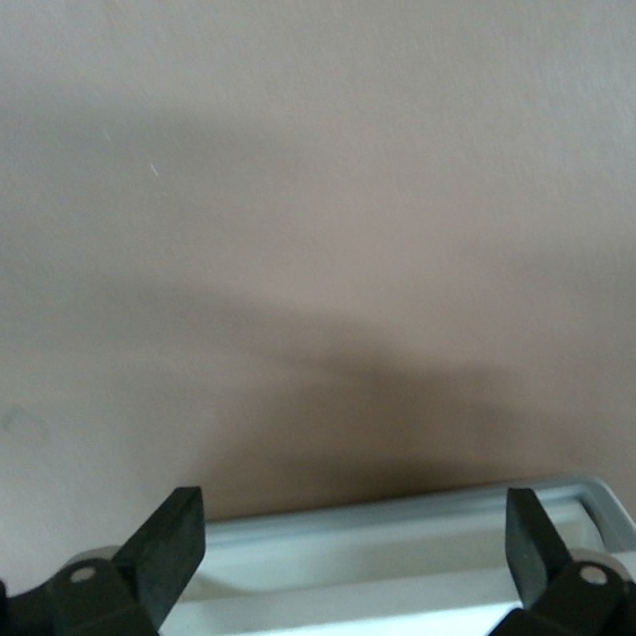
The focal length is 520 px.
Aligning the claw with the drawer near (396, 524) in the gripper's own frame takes 16 millimetres to the right and 68 millimetres down.
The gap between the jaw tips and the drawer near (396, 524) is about 150 millimetres.
